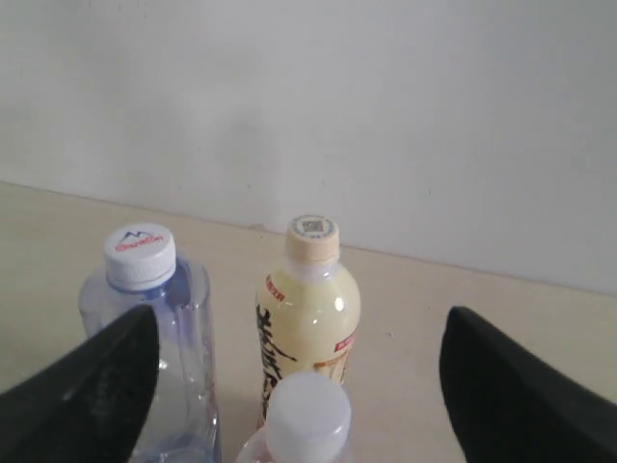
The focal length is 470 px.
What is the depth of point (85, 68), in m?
0.579
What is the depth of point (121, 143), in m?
0.624
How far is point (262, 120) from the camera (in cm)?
55.7
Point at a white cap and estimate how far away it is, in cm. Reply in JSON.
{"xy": [309, 409], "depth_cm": 17.7}
